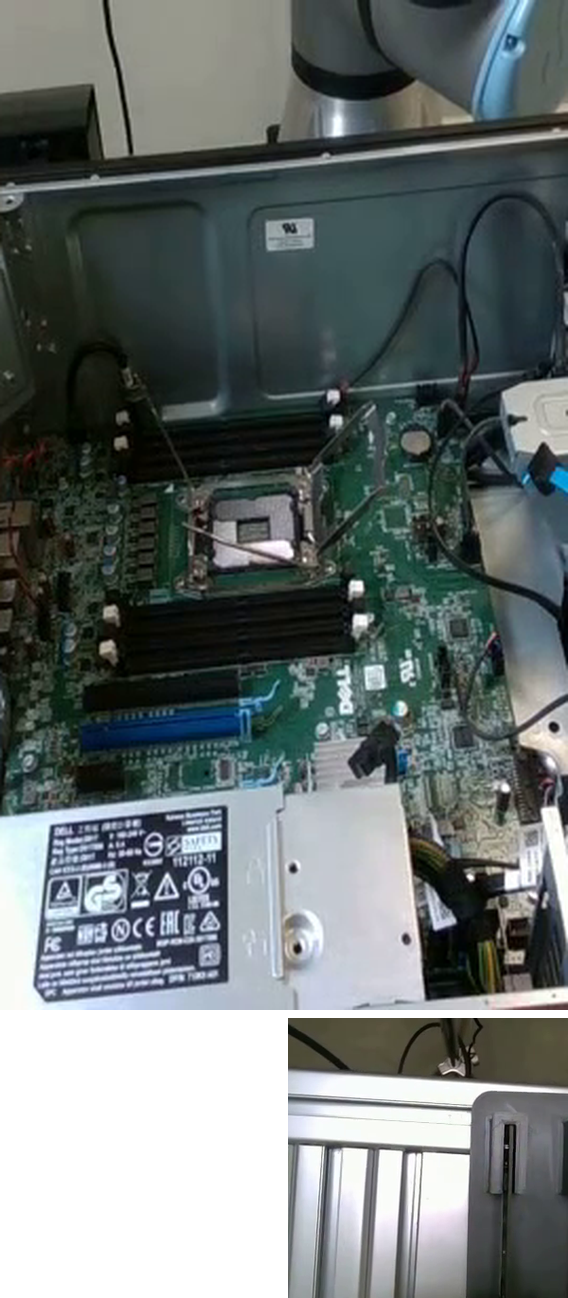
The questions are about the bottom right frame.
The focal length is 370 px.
Q1. Length of the straight line joining the ram @ (507, 1225) and the spot at pixel (433, 1108)?
A1. 7 cm

Q2. Where along the depth axis is the spot at pixel (488, 1076), counting from the camera?
A2. 103 cm

Q3. distance camera the spot at pixel (380, 1075)
A3. 20 cm

Q4. Please report the distance between the lens and the spot at pixel (401, 1056).
A4. 106 cm

Q5. I'm wondering how far the spot at pixel (530, 1283) is from the spot at pixel (380, 1075).
A5. 13 cm

Q6. Give me the range from the camera to the ram @ (507, 1225).
A6. 17 cm

